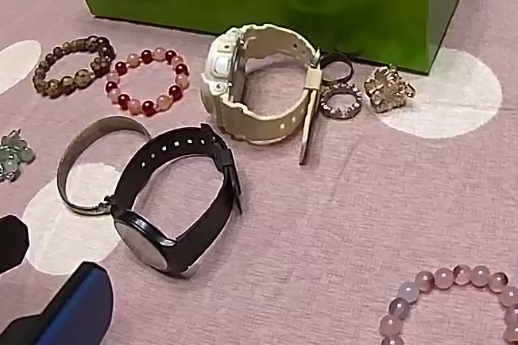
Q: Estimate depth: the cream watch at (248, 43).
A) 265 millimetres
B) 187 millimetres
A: A
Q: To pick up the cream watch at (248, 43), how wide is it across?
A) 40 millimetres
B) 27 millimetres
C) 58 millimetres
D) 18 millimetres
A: C
